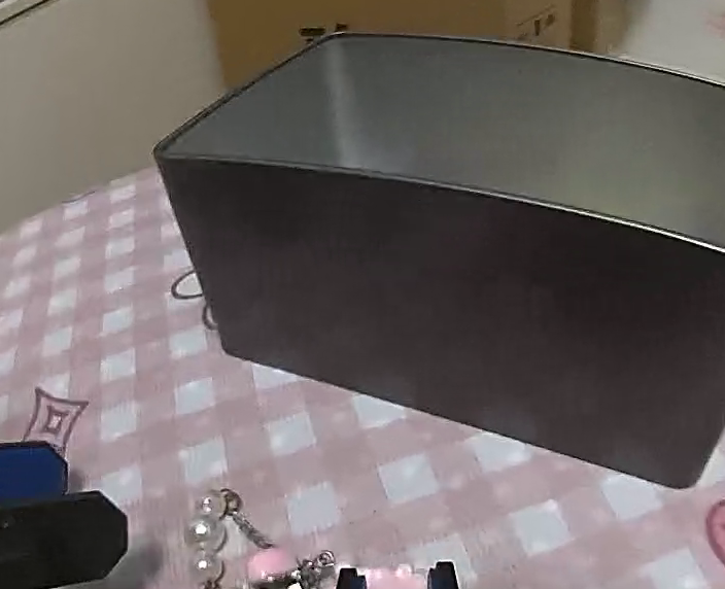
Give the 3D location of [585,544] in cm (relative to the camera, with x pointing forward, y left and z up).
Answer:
(13.0, -5.1, -5.5)

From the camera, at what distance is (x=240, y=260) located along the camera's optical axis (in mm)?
161

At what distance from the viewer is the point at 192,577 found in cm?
13.5

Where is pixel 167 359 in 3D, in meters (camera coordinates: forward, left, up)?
(0.195, 0.062, -0.019)

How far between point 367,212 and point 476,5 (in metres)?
0.680

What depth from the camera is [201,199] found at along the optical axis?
0.153 m

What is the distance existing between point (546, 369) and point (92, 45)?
834mm

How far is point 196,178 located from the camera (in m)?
0.148

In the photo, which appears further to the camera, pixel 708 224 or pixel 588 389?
pixel 708 224

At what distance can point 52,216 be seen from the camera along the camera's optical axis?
28.9 centimetres

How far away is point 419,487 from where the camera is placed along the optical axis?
148 mm

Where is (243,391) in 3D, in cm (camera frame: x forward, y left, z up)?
(18.0, 3.4, -2.7)

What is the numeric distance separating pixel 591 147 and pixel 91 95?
779 millimetres

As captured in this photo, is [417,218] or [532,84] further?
[532,84]

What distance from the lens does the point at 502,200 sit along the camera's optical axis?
11.4 cm

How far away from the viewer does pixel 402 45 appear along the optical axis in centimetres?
20.3

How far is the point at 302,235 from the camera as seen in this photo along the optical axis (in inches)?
5.70

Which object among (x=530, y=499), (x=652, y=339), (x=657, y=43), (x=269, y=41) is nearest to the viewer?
(x=652, y=339)

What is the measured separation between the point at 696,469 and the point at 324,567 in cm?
9.2

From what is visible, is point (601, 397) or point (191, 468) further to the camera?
point (191, 468)

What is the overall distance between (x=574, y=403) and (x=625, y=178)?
0.093 m

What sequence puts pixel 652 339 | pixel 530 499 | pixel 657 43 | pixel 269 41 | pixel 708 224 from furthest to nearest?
1. pixel 657 43
2. pixel 269 41
3. pixel 708 224
4. pixel 530 499
5. pixel 652 339

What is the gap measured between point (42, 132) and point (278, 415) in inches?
29.03
